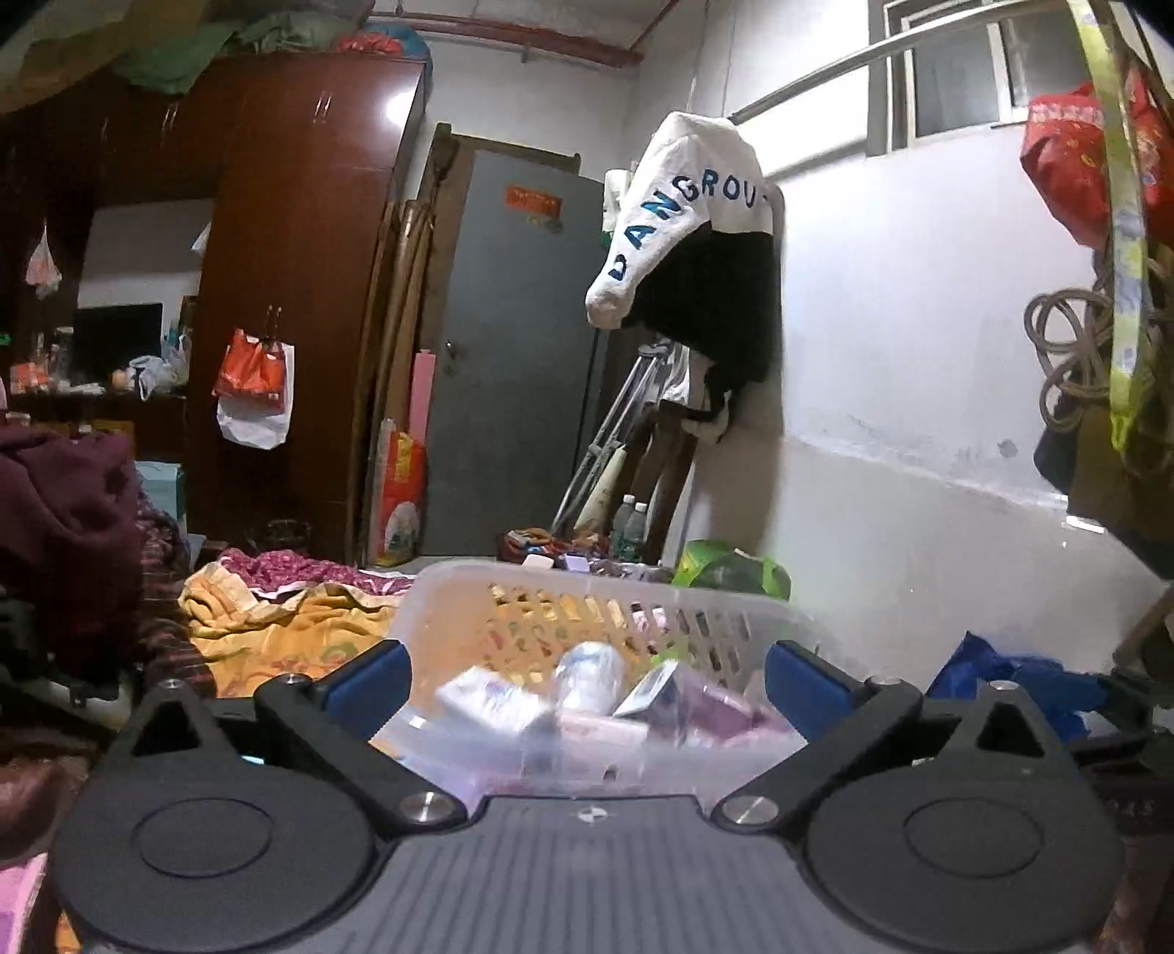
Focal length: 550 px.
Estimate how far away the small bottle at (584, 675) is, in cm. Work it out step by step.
True size ≈ 4.2 cm
Edges: (556, 670), (623, 683)
Apparent size = √((623 − 556)² + (683 − 670)²) = 68 px
Depth = focal length × true size ÷ apparent size = 550 × 4.2 ÷ 68 = 34.0 cm
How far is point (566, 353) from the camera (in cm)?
257.6
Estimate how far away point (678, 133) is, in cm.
101.0
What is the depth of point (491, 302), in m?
2.385
